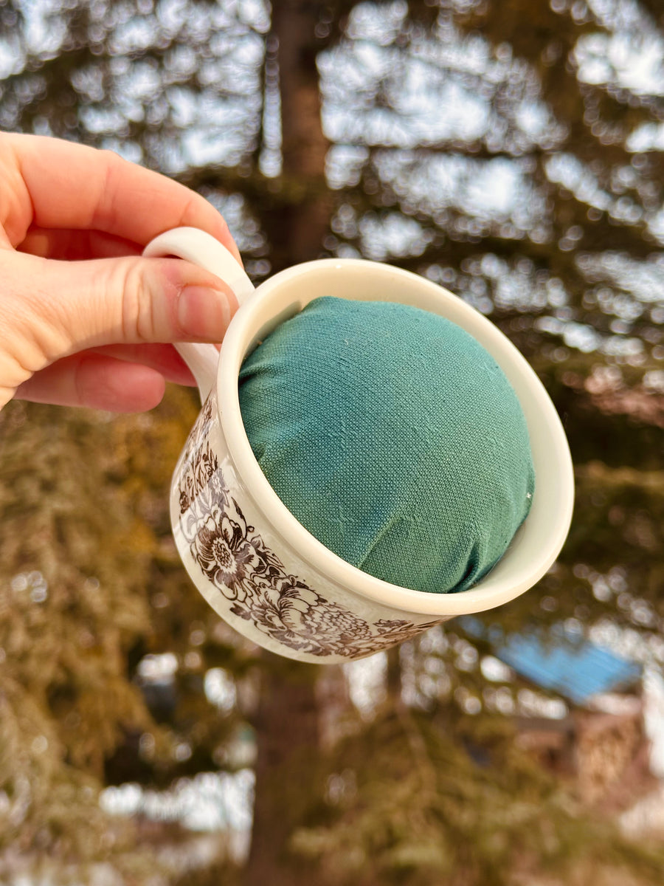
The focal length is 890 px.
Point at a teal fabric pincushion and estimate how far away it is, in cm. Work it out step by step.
Pixel: (390, 440)
Opposite edges: (279, 326), (502, 552)
Apparent size = √((502 − 279)² + (552 − 326)²) = 317 px
Physical size ≈ 6.3 cm
Distance = focal length × physical size / apparent size = 890 × 6.3 / 317 = 17.7 cm
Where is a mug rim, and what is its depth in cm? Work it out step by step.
Pixel: (316, 548)
Opposite edges: (231, 320), (544, 572)
Apparent size = √((544 − 231)² + (572 − 320)²) = 402 px
Physical size ≈ 7.9 cm
Distance = focal length × physical size / apparent size = 890 × 7.9 / 402 = 17.5 cm
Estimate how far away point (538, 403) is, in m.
0.209
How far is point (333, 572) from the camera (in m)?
0.163
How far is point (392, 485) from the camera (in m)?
0.171
